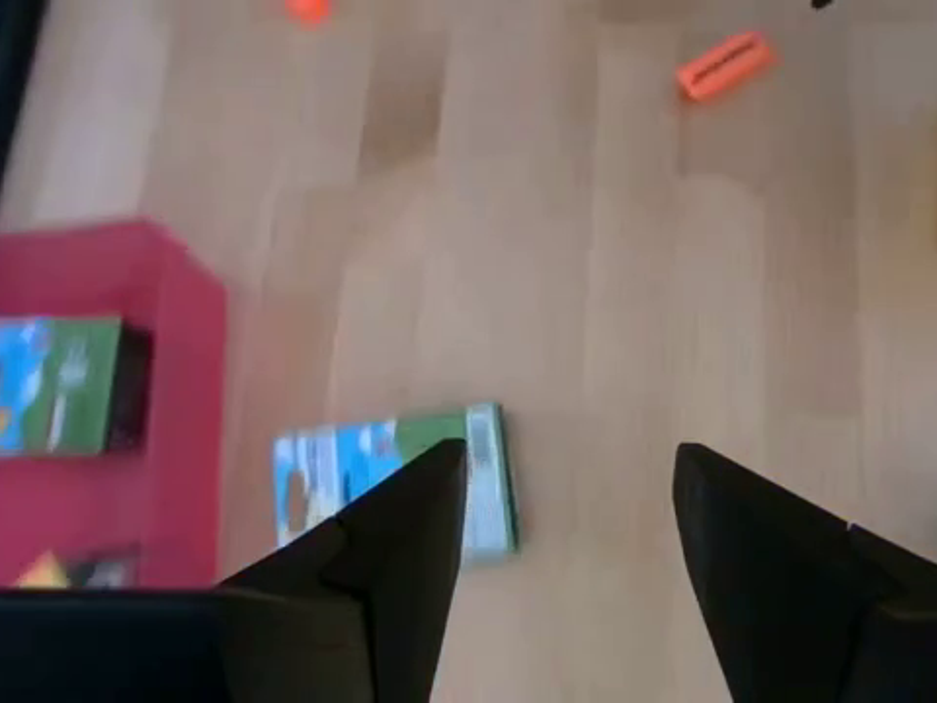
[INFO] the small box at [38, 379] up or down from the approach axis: down
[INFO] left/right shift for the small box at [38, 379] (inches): left 10.6
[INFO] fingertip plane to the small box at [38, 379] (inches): 8.7
